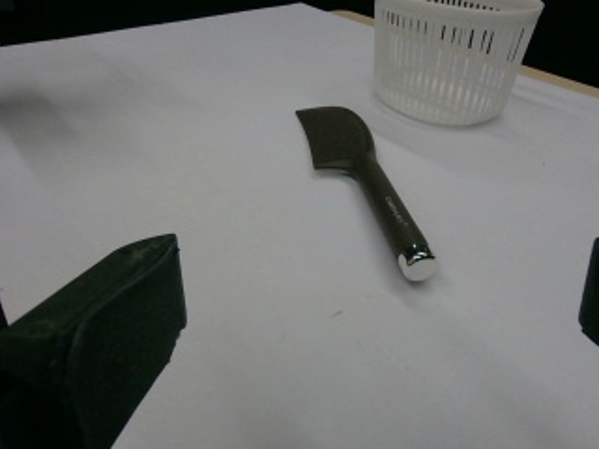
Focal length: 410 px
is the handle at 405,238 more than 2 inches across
No.
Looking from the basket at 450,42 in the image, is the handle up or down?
down
